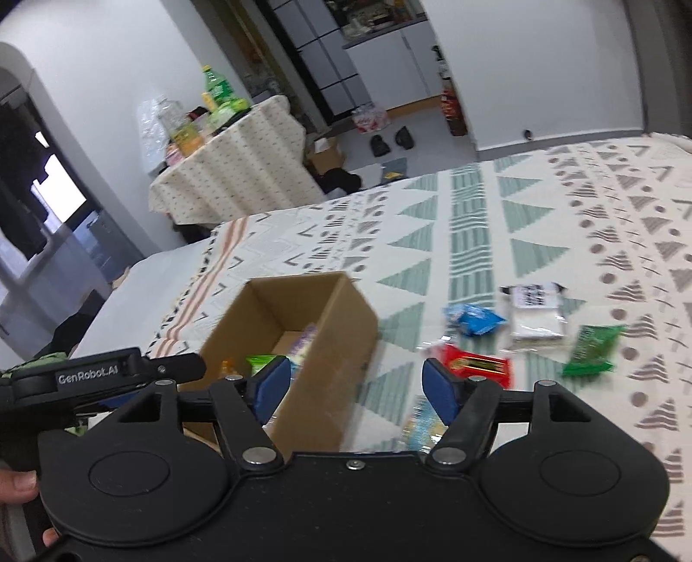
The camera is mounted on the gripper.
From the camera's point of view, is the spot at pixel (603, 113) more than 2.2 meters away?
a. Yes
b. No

b

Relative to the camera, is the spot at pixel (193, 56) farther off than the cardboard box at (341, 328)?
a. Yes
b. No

a

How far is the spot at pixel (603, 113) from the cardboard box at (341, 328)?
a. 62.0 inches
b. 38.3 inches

a

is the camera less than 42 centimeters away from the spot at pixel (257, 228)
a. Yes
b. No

b

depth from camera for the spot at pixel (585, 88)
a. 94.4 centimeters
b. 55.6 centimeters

a

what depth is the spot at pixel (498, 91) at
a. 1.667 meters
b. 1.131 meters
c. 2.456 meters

b

